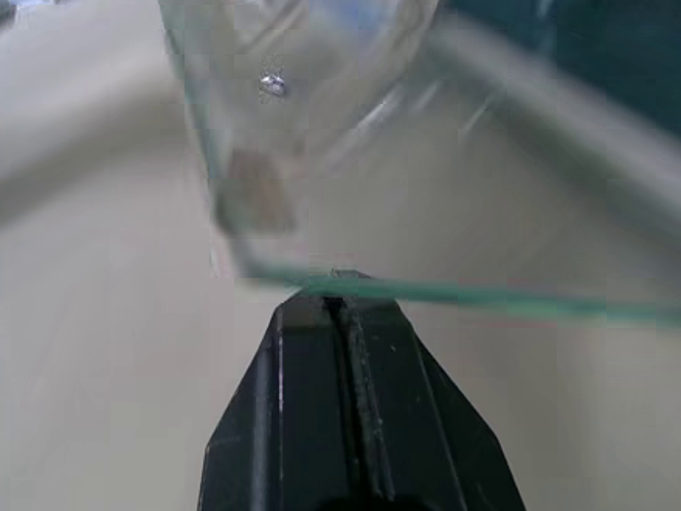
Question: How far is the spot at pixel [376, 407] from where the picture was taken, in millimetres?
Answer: 64 millimetres.

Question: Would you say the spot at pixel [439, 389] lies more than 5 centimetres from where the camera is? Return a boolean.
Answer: True

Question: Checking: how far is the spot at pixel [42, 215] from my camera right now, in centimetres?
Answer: I'd say 28.9 centimetres.

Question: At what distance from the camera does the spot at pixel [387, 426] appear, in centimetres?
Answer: It's 6.2 centimetres away.

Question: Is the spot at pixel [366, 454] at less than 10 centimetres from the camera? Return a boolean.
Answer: True

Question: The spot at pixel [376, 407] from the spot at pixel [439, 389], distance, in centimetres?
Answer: Somewhere around 0.8 centimetres.

